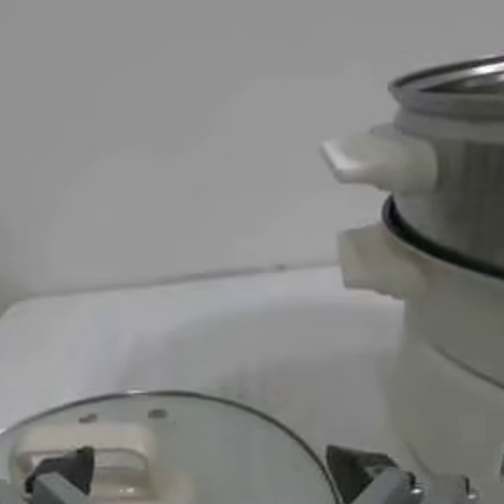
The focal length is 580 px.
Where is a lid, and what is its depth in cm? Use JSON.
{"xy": [194, 452], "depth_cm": 39.0}
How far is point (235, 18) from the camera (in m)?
0.572
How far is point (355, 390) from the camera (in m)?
0.439
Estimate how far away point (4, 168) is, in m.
0.649
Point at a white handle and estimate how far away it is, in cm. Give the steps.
Pixel: (381, 159)
Opposite edges: (325, 158), (434, 158)
Size in pixels = 434 - 325 = 109 px
Real size: about 5.4 cm
Distance = focal length * real size / size in pixels = 580 * 5.4 / 109 = 28.7 cm
